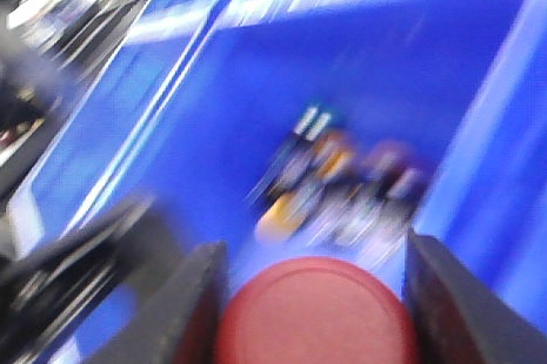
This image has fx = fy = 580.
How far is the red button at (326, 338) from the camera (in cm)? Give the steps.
Real span: about 3.4 cm
Edges: (217, 338), (414, 338)
Apparent span = 414 - 217 = 197 px
Distance = focal length * real span / apparent span = 580 * 3.4 / 197 = 10.0 cm
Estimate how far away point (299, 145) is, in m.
0.63
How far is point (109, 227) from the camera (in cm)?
22.8
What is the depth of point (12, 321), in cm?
19.5
